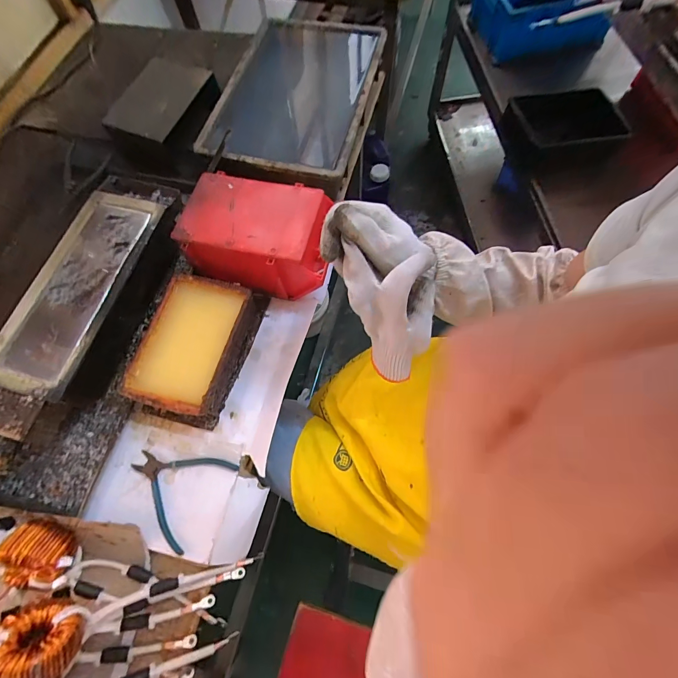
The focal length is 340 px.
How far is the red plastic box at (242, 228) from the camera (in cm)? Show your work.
Edge pixels: (174, 227), (328, 266)
True size across the view ≈ 26.0 cm
Size in pixels = sqrt((328 - 174)^2 + (266 - 227)^2) = 159 px
Depth = focal length * true size / size in pixels = 340 * 26.0 / 159 = 55.6 cm
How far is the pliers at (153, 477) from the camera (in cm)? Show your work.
Edge pixels: (237, 463), (177, 555)
True size across the view ≈ 15.6 cm
Size in pixels = sqrt((237 - 177)^2 + (555 - 463)^2) = 110 px
Depth = focal length * true size / size in pixels = 340 * 15.6 / 110 = 48.2 cm
